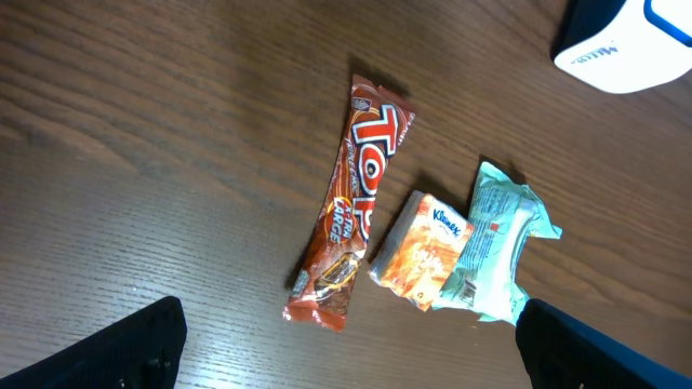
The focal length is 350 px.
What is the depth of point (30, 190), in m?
0.20
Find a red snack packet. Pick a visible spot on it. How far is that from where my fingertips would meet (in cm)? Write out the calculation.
Where the fingertips would meet: pixel (345, 319), depth ≈ 9.5 cm
Red snack packet: pixel (381, 118), depth ≈ 22.7 cm
Ahead = object depth - fingertip depth = 22.7 - 9.5 = 13.2 cm
Right of the fingertips ≈ 2.2 cm
Down from the fingertips ≈ -8.3 cm
Distance = √(ahead² + right² + down²) = √(13.2² + 2.2² + (-8.3)²) = 15.7 cm
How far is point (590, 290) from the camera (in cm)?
34.8
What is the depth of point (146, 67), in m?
0.21
